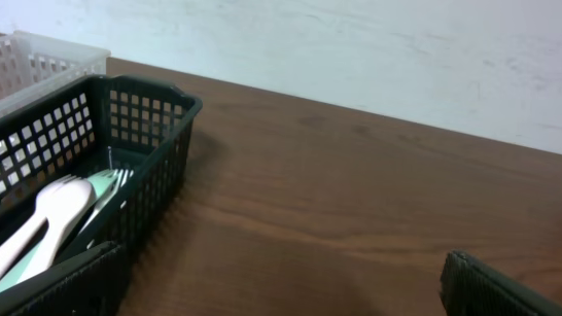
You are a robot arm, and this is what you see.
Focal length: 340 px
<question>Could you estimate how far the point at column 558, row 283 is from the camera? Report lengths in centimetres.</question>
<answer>33.6 centimetres.</answer>
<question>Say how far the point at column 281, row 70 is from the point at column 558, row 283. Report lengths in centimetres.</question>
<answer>47.0 centimetres.</answer>
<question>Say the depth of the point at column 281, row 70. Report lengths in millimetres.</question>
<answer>589 millimetres.</answer>
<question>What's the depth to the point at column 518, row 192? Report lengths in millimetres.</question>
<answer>470 millimetres.</answer>
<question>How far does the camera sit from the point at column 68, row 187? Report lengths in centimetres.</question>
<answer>29.5 centimetres.</answer>
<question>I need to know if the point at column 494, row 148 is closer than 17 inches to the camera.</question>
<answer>Nope.</answer>
